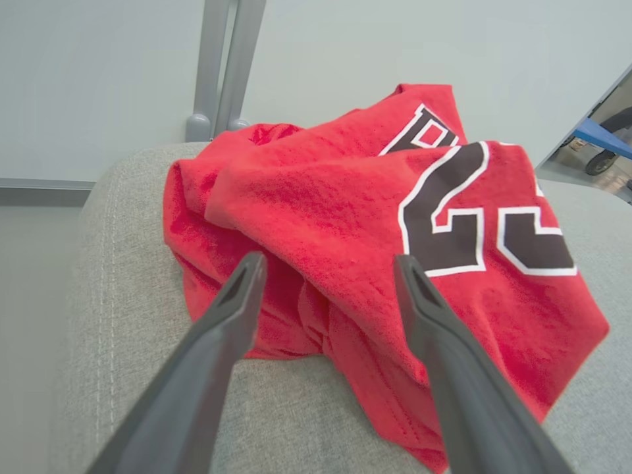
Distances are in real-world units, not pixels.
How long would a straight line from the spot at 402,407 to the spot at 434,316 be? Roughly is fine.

4 in.

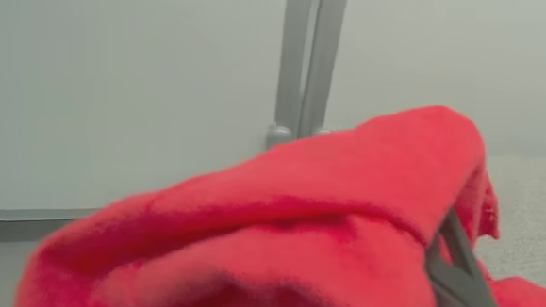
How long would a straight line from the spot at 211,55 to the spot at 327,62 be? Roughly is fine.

7 in.

